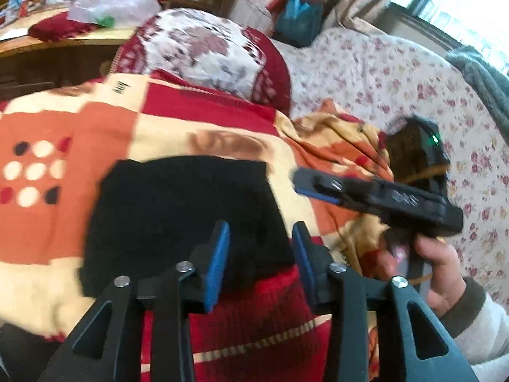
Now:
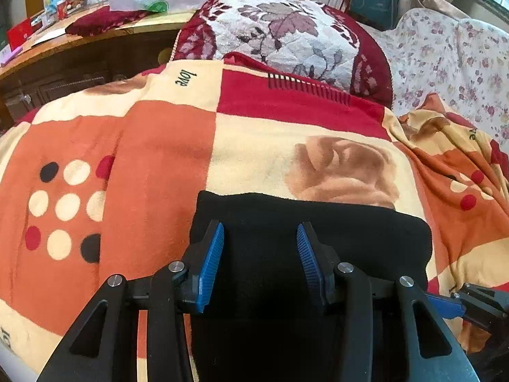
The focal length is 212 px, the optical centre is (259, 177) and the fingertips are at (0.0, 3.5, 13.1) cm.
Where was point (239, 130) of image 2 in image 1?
[154, 124]
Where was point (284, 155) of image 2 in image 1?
[182, 140]
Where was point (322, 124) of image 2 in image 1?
[216, 123]
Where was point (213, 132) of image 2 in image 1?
[136, 125]
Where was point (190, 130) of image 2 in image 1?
[122, 123]
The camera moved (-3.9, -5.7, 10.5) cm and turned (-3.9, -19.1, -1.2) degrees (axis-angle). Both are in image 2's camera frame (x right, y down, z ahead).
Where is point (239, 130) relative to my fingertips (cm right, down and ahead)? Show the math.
Same point in image 1: (154, 124)
Lens distortion: too large to triangulate
Depth by eye: about 22.5 cm
Right of the camera = (x - centre x) * depth / focal length = (239 - 259) * 22.5 / 212 = -2.1 cm
Down from the camera = (y - centre y) * depth / focal length = (130 - 177) * 22.5 / 212 = -5.0 cm
Offset = (right, down, depth) - fingertips = (-2.1, -5.0, 22.5) - (0.0, 3.5, 13.1) = (-2.1, -8.5, 9.4) cm
Between the fingers? no
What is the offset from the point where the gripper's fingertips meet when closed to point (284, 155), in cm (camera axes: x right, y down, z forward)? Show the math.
Same point in image 1: (182, 140)
Lens distortion: too large to triangulate
Depth by eye: about 21.8 cm
Right of the camera = (x - centre x) * depth / focal length = (284 - 259) * 21.8 / 212 = 2.6 cm
Down from the camera = (y - centre y) * depth / focal length = (155 - 177) * 21.8 / 212 = -2.3 cm
Offset = (right, down, depth) - fingertips = (2.6, -2.3, 21.8) - (0.0, 3.5, 13.1) = (2.6, -5.8, 8.7) cm
Between the fingers? no
